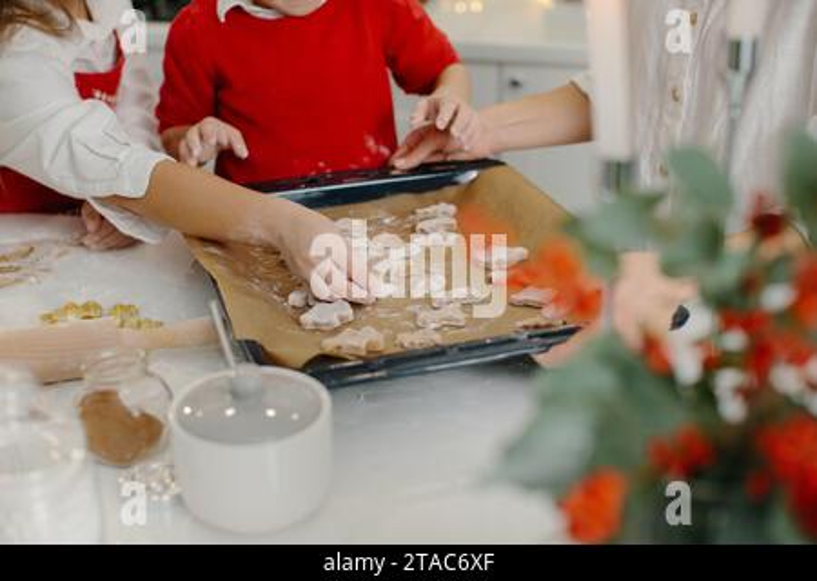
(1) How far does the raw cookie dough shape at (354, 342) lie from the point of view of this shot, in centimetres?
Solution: 154.0 cm.
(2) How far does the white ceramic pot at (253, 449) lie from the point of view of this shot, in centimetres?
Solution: 129.4 cm.
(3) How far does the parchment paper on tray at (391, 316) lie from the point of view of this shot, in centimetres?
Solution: 164.2 cm.
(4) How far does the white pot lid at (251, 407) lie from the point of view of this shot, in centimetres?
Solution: 133.8 cm.
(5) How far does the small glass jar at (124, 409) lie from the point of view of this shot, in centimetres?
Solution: 143.7 cm.
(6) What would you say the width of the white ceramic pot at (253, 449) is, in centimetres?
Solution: 14.3 cm.
